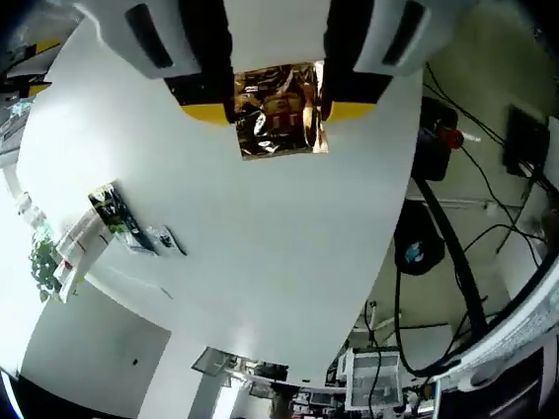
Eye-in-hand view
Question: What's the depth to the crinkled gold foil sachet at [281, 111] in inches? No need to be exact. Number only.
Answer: 4

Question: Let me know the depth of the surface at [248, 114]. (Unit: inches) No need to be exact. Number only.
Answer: 4

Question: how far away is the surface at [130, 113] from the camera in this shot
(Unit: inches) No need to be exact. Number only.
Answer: 6

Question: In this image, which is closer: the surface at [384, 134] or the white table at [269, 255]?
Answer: surface at [384, 134]

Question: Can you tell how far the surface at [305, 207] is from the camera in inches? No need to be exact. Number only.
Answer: 8

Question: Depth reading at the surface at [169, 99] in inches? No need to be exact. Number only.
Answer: 6

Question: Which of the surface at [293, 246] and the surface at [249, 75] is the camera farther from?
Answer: surface at [293, 246]

